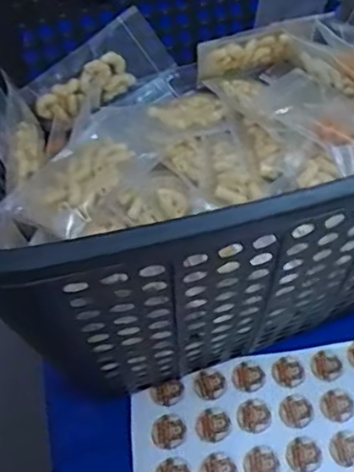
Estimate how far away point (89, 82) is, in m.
0.686
